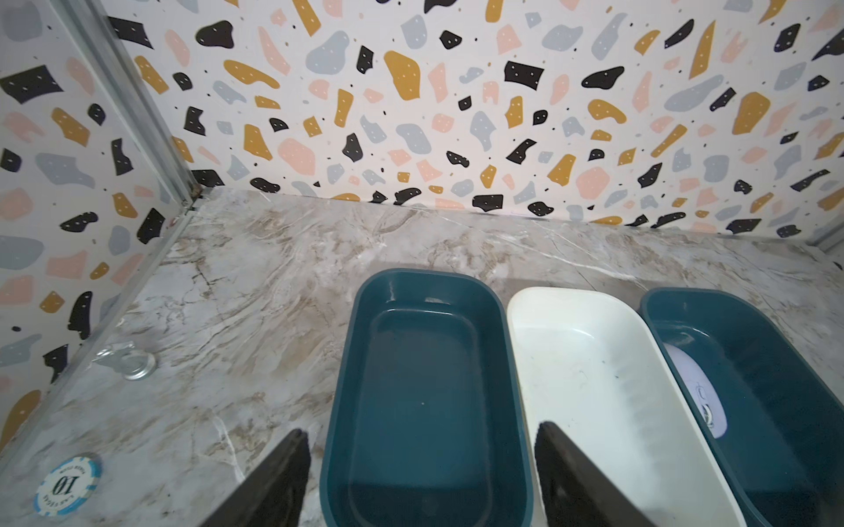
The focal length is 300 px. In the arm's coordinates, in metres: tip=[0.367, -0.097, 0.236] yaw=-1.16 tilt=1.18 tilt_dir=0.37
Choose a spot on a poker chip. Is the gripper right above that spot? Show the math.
Poker chip: at (68, 485)
Going straight down, the gripper lands at: (391, 509)
Error right in the image ≈ -0.275 m
Error up in the image ≈ 0.014 m
Image right, in the arm's axes = (cos(yaw), sin(yaw)) = (cos(-1.16), sin(-1.16)) = (0.399, -0.917)
Image up, in the arm's axes = (-sin(yaw), cos(yaw)) = (0.917, 0.399)
Move = error right * image right + error up * image up = -0.275 * (0.399, -0.917) + 0.014 * (0.917, 0.399) = (-0.097, 0.258) m
Target = tip + move = (0.367, -0.097) + (-0.097, 0.258) = (0.270, 0.161) m
Length of the move = sqrt((-0.097)^2 + 0.258^2) = 0.276 m
Lined up (within 0.02 m)? 0.276 >= 0.02, so no
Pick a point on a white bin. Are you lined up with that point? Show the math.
White bin: at (596, 379)
Going straight down, the gripper lands at: (391, 509)
Error right in the image ≈ 0.237 m
Error up in the image ≈ 0.117 m
Image right, in the arm's axes = (cos(yaw), sin(yaw)) = (cos(-1.16), sin(-1.16)) = (0.399, -0.917)
Image up, in the arm's axes = (-sin(yaw), cos(yaw)) = (0.917, 0.399)
Move = error right * image right + error up * image up = 0.237 * (0.399, -0.917) + 0.117 * (0.917, 0.399) = (0.202, -0.171) m
Target = tip + move = (0.367, -0.097) + (0.202, -0.171) = (0.569, -0.268) m
Length of the move = sqrt(0.202^2 + (-0.171)^2) = 0.265 m
Lined up (within 0.02 m)? 0.265 >= 0.02, so no
